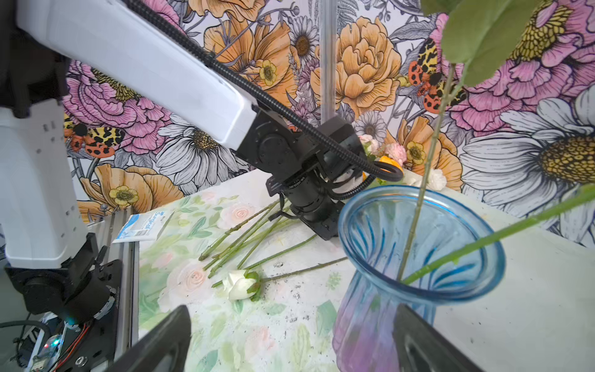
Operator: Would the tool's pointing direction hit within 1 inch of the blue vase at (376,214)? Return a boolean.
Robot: false
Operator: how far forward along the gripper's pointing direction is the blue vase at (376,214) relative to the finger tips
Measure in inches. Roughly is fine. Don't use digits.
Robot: four inches
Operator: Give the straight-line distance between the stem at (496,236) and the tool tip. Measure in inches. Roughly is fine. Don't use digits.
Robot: six inches
